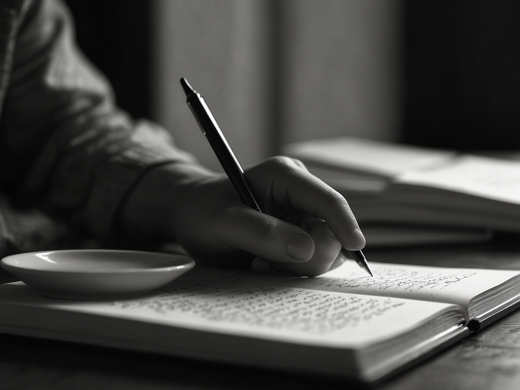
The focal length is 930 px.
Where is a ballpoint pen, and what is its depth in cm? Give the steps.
Pixel: (230, 157)
Edge pixels: (180, 79), (370, 275)
Apparent size = √((370 − 180)² + (275 − 79)²) = 273 px
True size ≈ 13.3 cm
Depth = focal length × true size ÷ apparent size = 930 × 13.3 ÷ 273 = 45.3 cm
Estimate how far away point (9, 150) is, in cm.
60.1
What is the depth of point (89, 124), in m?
0.586
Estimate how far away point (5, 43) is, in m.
0.537
